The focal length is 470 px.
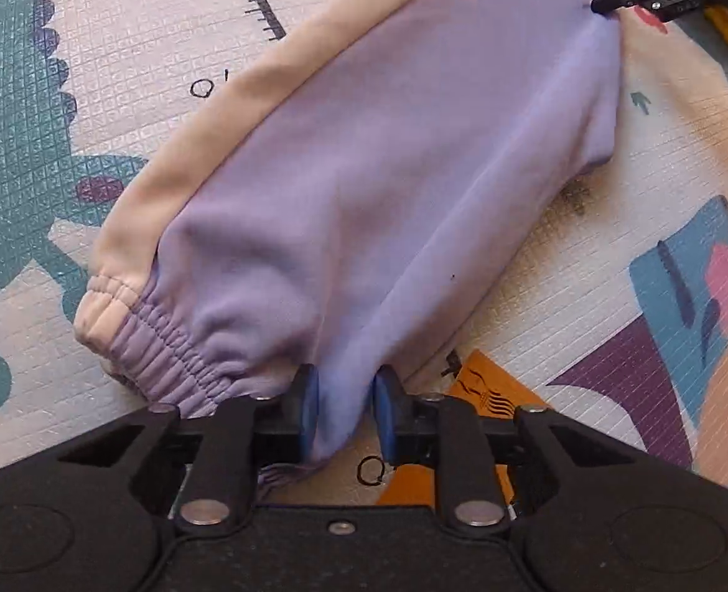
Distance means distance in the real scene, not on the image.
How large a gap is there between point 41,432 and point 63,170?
12.3 centimetres

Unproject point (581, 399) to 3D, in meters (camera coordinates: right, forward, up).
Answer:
(0.109, 0.213, -0.053)

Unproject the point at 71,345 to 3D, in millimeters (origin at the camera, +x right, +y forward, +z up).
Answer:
(-123, 168, -23)

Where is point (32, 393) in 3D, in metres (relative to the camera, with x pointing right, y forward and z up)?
(-0.140, 0.158, -0.044)

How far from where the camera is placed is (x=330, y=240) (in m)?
0.177

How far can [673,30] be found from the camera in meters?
0.362

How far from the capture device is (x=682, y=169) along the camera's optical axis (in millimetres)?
285

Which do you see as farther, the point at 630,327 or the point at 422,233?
the point at 630,327

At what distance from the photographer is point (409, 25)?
8.28 inches

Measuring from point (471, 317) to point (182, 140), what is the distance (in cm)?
14.5

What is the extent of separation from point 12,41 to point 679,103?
1.685 feet

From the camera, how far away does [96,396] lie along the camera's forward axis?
16.6 cm

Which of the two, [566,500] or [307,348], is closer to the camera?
[566,500]

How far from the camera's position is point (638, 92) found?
0.298 meters

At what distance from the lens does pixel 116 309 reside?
0.139 metres

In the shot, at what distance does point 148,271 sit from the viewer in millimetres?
146

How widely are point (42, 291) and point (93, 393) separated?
2.05 inches

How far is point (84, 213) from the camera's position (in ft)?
0.602

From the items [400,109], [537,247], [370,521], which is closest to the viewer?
[370,521]

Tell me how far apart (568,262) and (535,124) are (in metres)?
0.075

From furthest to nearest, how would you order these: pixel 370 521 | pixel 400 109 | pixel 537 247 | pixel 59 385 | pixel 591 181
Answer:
pixel 591 181
pixel 537 247
pixel 400 109
pixel 59 385
pixel 370 521

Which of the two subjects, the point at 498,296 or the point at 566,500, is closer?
the point at 566,500

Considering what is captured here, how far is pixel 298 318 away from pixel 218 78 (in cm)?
14.3
